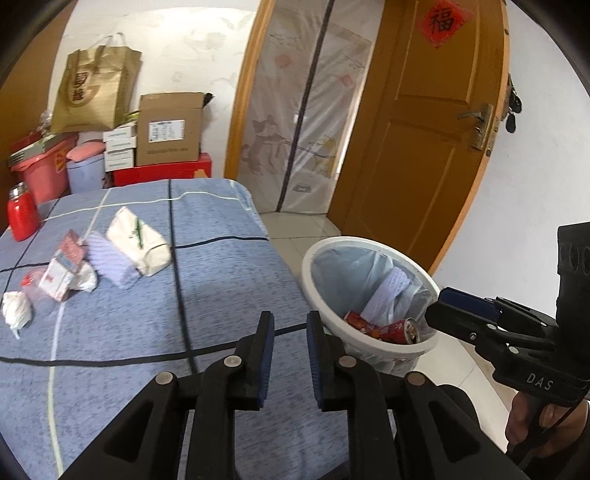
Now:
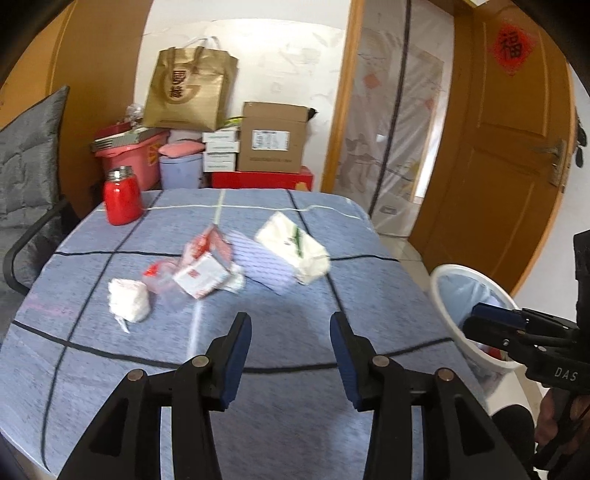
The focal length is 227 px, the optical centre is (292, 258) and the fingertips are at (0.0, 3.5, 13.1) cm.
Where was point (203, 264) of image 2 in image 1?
[52, 268]
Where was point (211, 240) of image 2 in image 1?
[62, 245]
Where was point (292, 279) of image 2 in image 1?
[134, 272]
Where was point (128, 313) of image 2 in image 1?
[14, 321]
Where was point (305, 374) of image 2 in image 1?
[133, 367]
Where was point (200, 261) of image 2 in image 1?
[50, 266]
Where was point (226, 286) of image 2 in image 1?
[79, 286]
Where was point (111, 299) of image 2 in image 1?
[4, 311]
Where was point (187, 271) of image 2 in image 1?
[44, 277]
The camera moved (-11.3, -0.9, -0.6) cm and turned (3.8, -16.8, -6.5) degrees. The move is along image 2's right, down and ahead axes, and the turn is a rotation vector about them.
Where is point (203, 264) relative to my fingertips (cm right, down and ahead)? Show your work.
Match in image 1: (52, 268)
Lens distortion: too large to triangulate
Estimated depth ~ 20.1 cm
Right of the camera ~ -8.3 cm
Down from the camera ~ 0.5 cm
From the fingertips = (right, down, depth) - fingertips = (-8.3, 0.5, 20.1) - (0.0, 3.5, 13.1) = (-8.3, -3.0, 7.0) cm
Between the fingers? no
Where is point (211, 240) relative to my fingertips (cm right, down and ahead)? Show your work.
Match in image 1: (62, 245)
Lens distortion: too large to triangulate
Estimated depth ~ 21.9 cm
Right of the camera ~ -8.2 cm
Down from the camera ~ -1.8 cm
From the fingertips = (right, down, depth) - fingertips = (-8.2, -1.8, 21.9) - (0.0, 3.5, 13.1) = (-8.2, -5.3, 8.8) cm
Between the fingers? no
